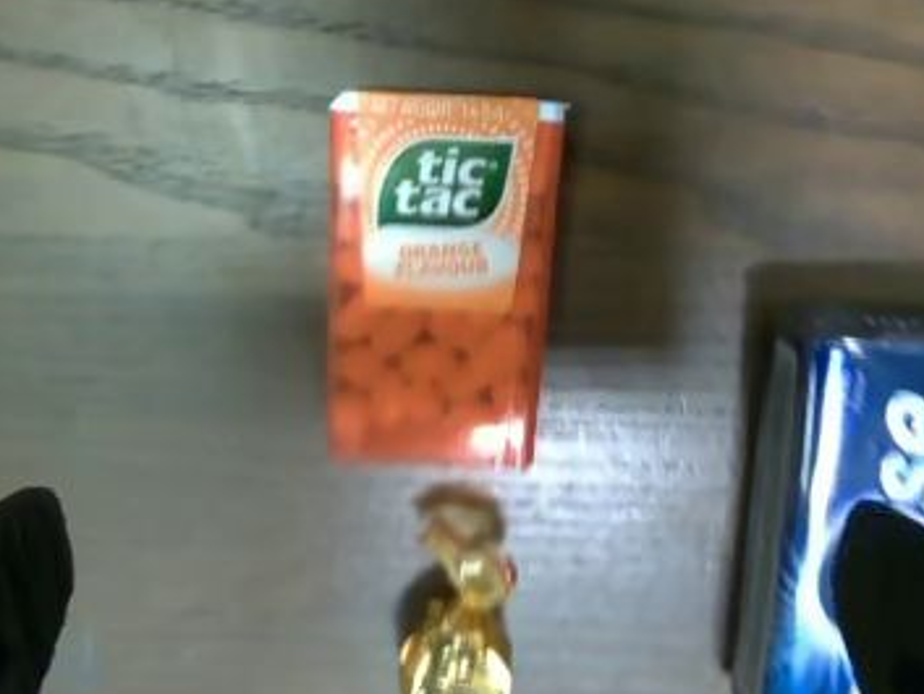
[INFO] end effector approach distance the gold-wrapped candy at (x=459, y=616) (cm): 4.1
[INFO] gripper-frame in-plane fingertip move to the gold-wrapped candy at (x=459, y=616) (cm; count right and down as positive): [0.2, 6.1]
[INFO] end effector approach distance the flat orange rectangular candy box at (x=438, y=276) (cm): 5.3
